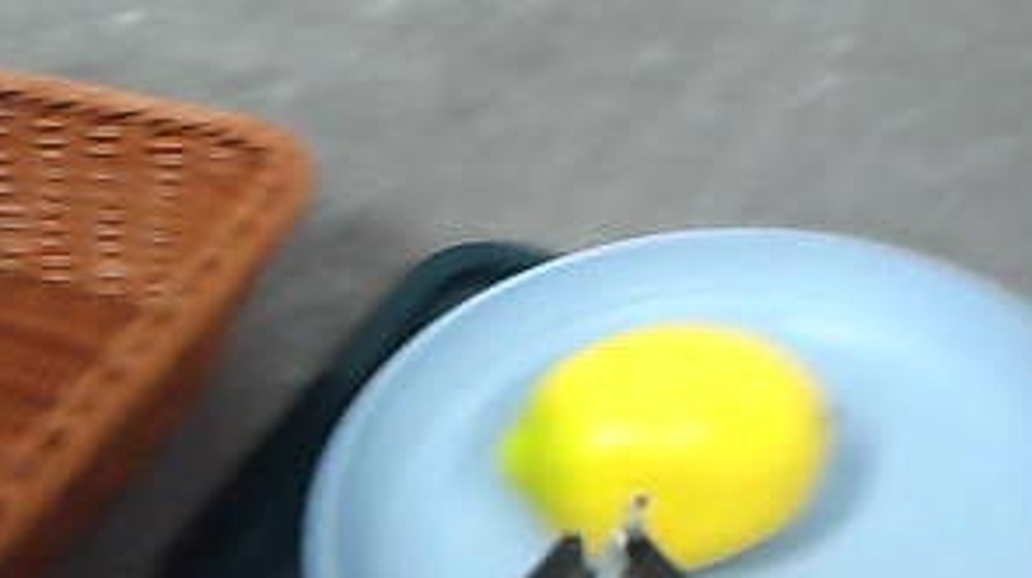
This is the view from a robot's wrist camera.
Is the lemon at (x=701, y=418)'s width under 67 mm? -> Yes.
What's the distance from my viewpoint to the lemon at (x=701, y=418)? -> 349 mm.
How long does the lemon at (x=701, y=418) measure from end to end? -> 69 mm.
